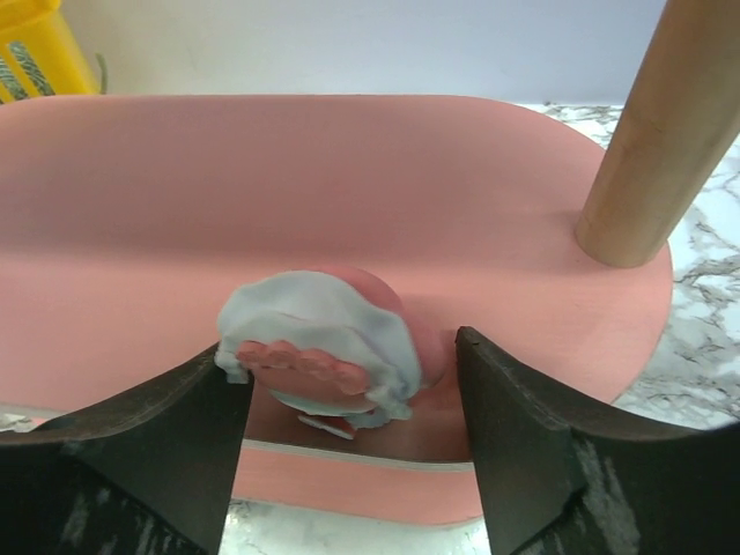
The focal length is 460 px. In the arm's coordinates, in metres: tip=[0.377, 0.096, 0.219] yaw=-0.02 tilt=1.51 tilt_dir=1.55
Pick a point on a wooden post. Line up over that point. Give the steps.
Wooden post: at (679, 124)
Spot straight below the gripper: (391, 473)
Error right in the image ≈ 0.092 m
Error up in the image ≈ 0.030 m
Image right, in the arm's axes = (cos(yaw), sin(yaw)) = (cos(-0.02), sin(-0.02)) = (1.000, -0.020)
Image up, in the arm's axes = (-sin(yaw), cos(yaw)) = (0.020, 1.000)
Move = error right × image right + error up × image up = 0.092 × (1.000, -0.020) + 0.030 × (0.020, 1.000) = (0.093, 0.028) m
New position = tip + move = (0.377, 0.096) + (0.093, 0.028) = (0.470, 0.124) m
Distance to move = √(0.093² + 0.028²) = 0.097 m
Already lined up (within 0.02 m)? 0.097 ≥ 0.02, so no
